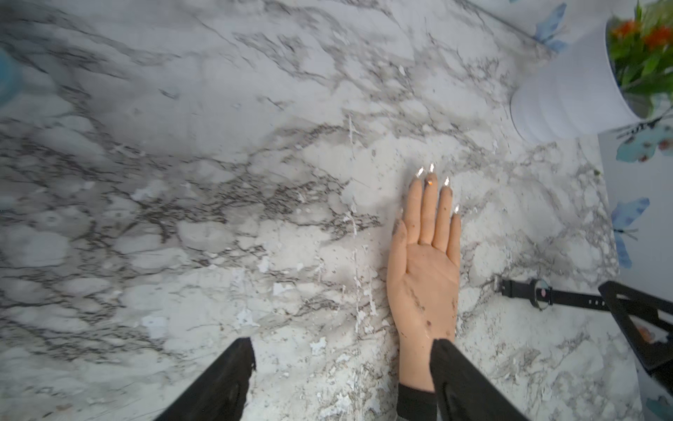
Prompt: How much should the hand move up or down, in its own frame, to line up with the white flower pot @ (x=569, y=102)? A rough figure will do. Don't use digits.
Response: Up by seven centimetres.

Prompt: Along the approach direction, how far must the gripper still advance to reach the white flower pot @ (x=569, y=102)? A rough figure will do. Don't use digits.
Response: Twenty-seven centimetres.

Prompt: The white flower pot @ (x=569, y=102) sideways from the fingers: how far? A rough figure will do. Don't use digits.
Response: Right by thirty centimetres.

